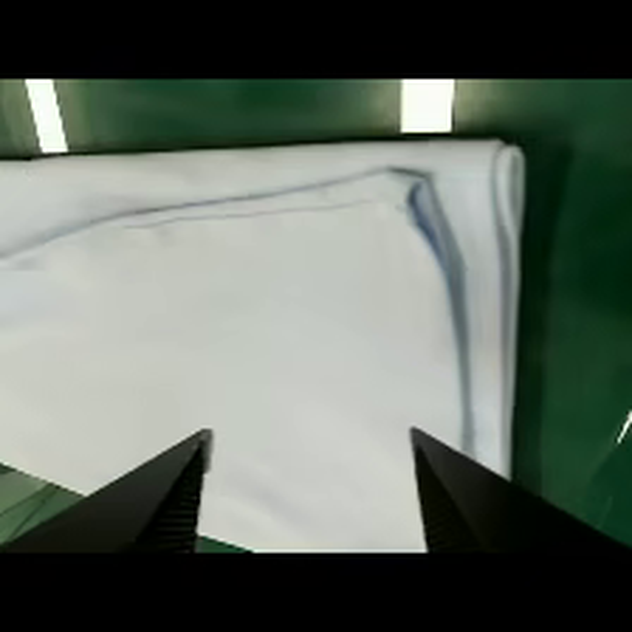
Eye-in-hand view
The surface at (40, 418) sits 0.357 m from the camera.
The camera is separated from the surface at (438, 368) by 0.209 m.
Between the surface at (452, 292) and the surface at (263, 385), the one that comes first in depth is the surface at (452, 292).
In camera coordinates, the surface at (444, 475) has a depth of 0.147 m.
The surface at (365, 97) is at a depth of 0.184 m.
A straight line from the surface at (40, 418) to the surface at (365, 97) would be 0.257 m long.
The estimated depth of the surface at (320, 224) from the camera is 0.208 m.
